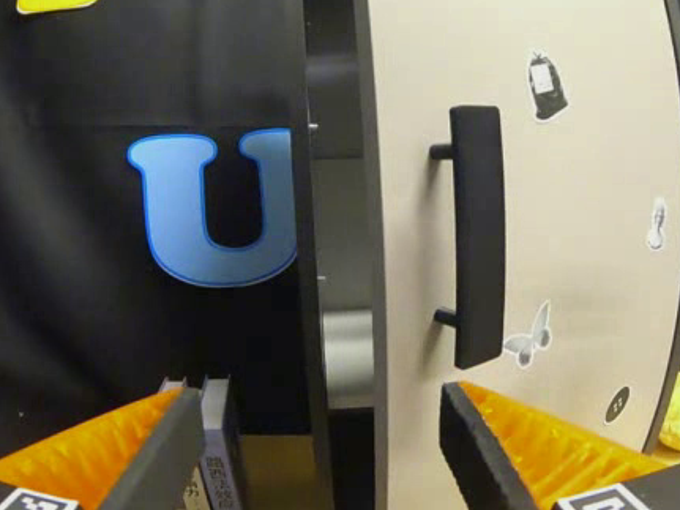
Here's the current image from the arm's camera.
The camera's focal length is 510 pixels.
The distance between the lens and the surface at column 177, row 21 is 772 millimeters.
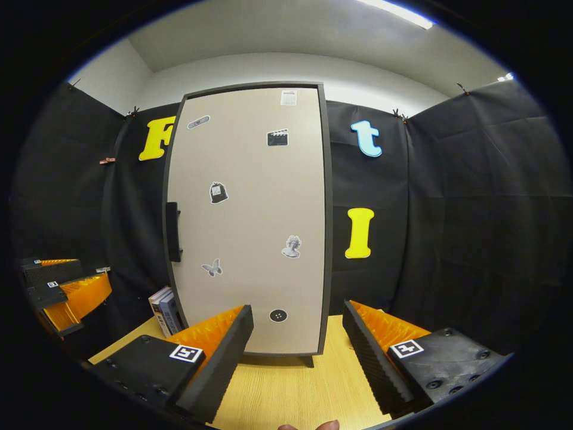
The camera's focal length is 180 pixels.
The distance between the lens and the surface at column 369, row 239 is 839 millimeters.
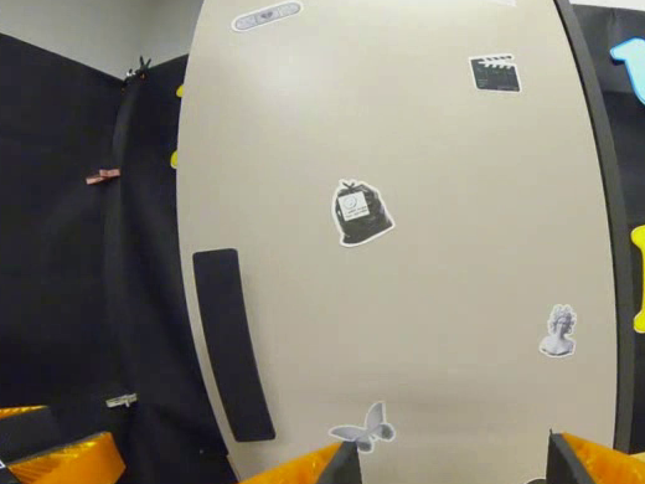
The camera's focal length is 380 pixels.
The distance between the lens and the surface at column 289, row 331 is 264 millimeters.
